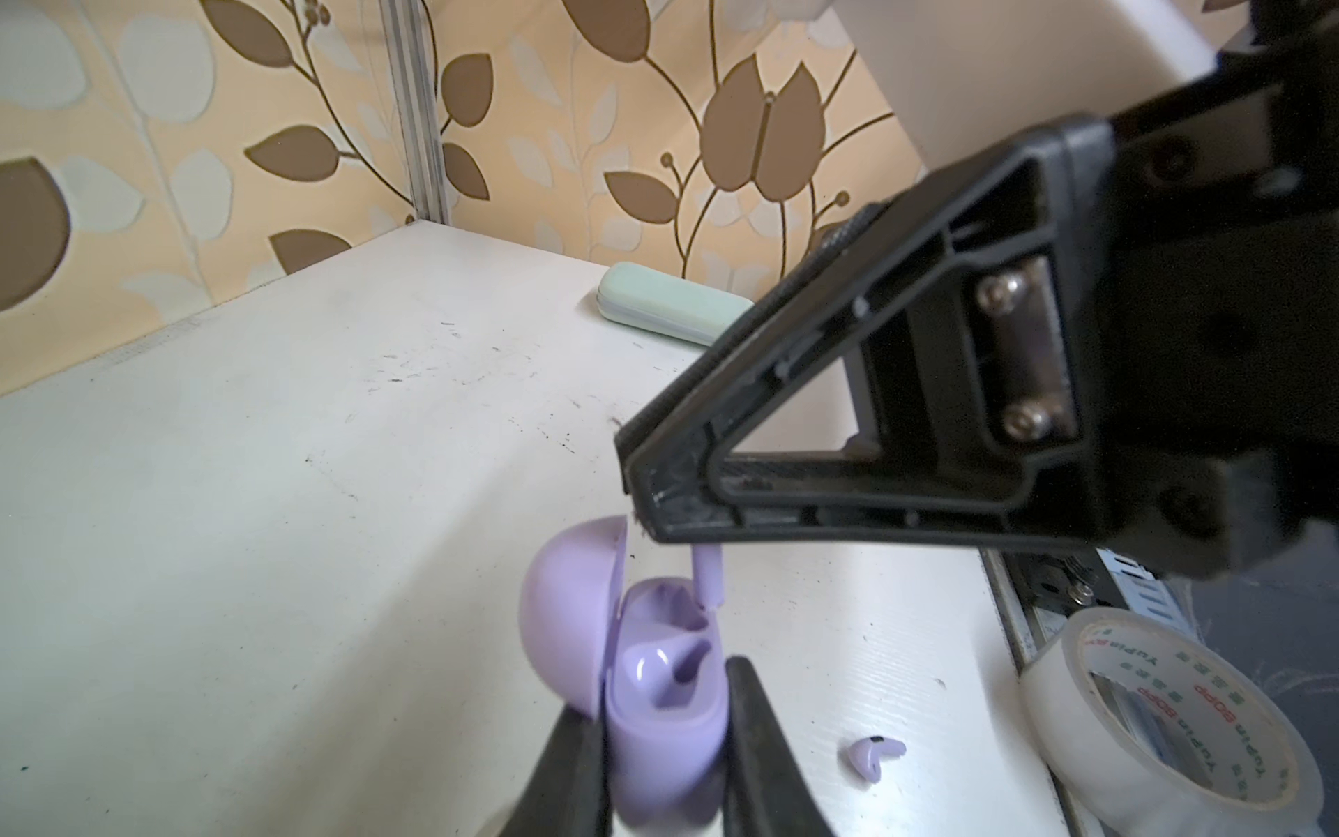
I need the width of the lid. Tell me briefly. I'd put it at 1.8 cm.
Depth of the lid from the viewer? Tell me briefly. It's 8.6 cm away.
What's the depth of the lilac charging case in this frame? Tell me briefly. It's roughly 7.9 cm from the lens.
